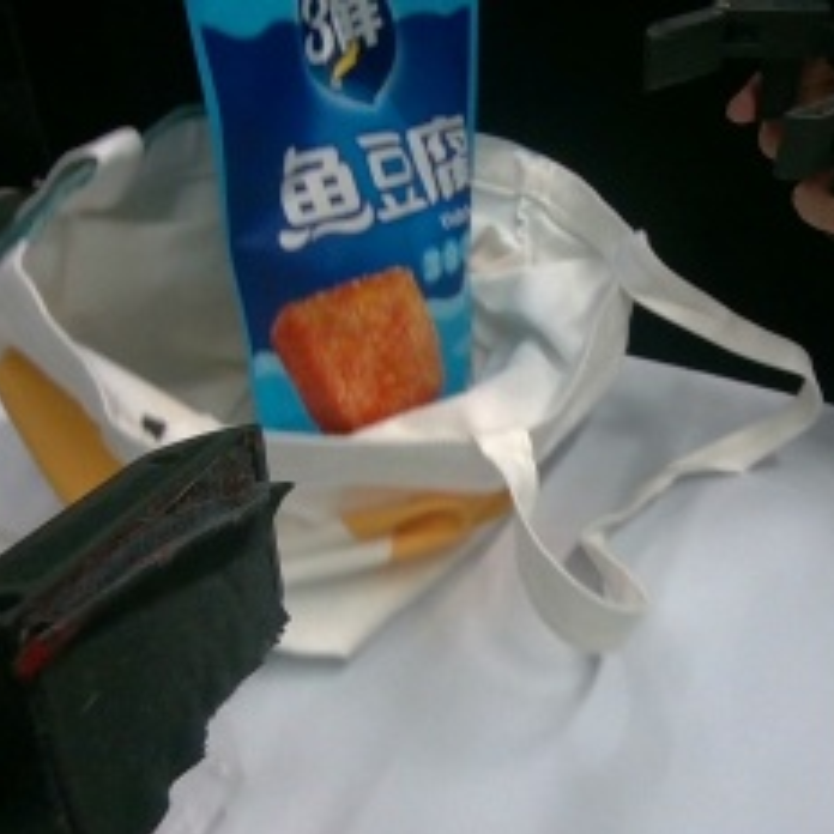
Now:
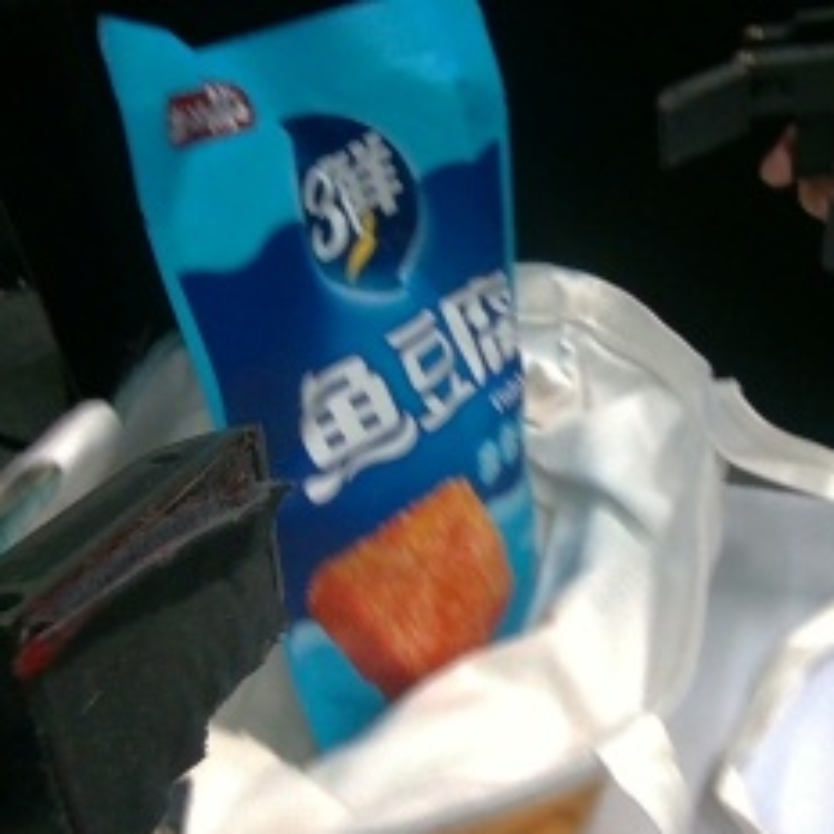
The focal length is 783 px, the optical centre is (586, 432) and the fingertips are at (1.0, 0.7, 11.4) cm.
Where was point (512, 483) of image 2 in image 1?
[451, 292]
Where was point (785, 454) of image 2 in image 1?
[681, 299]
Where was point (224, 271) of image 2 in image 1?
[235, 36]
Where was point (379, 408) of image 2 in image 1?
[344, 191]
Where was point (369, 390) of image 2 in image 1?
[338, 175]
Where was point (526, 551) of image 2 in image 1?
[460, 358]
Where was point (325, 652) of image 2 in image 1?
[279, 380]
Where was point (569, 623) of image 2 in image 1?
[480, 395]
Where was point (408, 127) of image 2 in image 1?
out of view
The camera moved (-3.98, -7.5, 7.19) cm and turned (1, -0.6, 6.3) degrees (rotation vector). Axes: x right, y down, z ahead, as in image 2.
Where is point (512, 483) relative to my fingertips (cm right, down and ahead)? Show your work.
In image 1: (451, 292)
Lens distortion: small
Corrected for the turn = (451, 292) rotated by (-1, 0.6, -6.3) degrees = (446, 321)
Shift in y = 321 - 483 = -162 px
Pixels from centre = 321 - 432 = -111 px
Depth = (focal length * move down - pixels from centre * move ahead) / shift = (783 * (-7.5) - (-111) * 7.19) / (-162) = (-5872.5 - (-798.09)) / (-162) = -5074.41 / (-162) = 31.3 cm
Right of the camera = (x - centre x) * depth / focal length = (512 - 586) * 31.3 / 783 = -3.0 cm
Down from the camera = (y - centre y) * depth / focal length = (483 - 432) * 31.3 / 783 = 2.0 cm
Offset = (right, down, depth) - fingertips = (-3.0, 2.0, 31.3) - (1.0, 0.7, 11.4) = (-4.0, 1.3, 19.9) cm
Is that point where the fingertips would close? no
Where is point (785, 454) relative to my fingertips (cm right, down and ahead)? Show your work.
In image 1: (681, 299)
Lens distortion: small
Corrected for the turn = (681, 299) rotated by (-1, 0.6, -6.3) degrees = (675, 303)
Shift in y = 303 - 454 = -151 px
Pixels from centre = 303 - 432 = -129 px
Depth = (focal length * move down - pixels from centre * move ahead) / shift = (783 * (-7.5) - (-129) * 7.19) / (-151) = (-5872.5 - (-927.51)) / (-151) = -4944.99 / (-151) = 32.7 cm
Right of the camera = (x - centre x) * depth / focal length = (785 - 586) * 32.7 / 783 = 8.3 cm
Down from the camera = (y - centre y) * depth / focal length = (454 - 432) * 32.7 / 783 = 0.9 cm
Offset = (right, down, depth) - fingertips = (8.3, 0.9, 32.7) - (1.0, 0.7, 11.4) = (7.3, 0.2, 21.3) cm
Is that point where the fingertips would close? no
